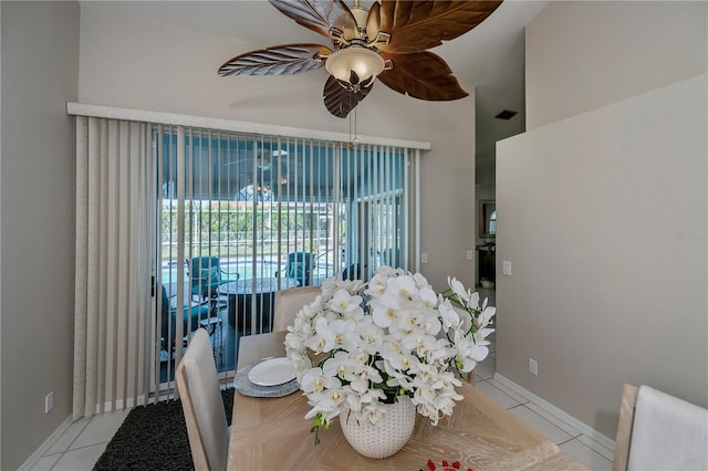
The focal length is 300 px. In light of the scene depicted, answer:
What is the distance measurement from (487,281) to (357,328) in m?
6.70

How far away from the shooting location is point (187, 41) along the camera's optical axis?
2572mm

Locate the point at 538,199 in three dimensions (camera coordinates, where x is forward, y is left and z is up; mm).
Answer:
(2365, -1435, 280)

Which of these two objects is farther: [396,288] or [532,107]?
[532,107]

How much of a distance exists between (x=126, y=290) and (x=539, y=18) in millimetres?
4009

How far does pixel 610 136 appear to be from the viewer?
6.17 ft

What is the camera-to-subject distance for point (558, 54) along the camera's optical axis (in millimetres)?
2461

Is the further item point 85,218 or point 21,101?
point 85,218

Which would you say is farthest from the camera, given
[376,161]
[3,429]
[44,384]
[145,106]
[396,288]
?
[376,161]

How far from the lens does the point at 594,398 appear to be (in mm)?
1997

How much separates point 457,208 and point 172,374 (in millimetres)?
3225

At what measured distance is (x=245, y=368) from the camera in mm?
1469

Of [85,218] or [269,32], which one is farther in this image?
[269,32]

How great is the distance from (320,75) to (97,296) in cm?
266

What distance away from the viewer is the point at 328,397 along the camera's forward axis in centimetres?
76

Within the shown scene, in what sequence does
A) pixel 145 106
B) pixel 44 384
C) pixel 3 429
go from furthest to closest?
pixel 145 106
pixel 44 384
pixel 3 429

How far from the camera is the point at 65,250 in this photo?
2125 millimetres

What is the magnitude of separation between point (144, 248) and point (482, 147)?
5565mm

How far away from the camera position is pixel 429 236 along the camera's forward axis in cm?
338

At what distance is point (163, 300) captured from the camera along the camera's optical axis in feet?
8.09

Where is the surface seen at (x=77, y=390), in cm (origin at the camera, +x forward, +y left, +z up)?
(220, 200, -112)

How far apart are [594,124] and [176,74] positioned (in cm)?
315

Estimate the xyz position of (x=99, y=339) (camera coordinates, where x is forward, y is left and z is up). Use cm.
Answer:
(227, 191, -78)
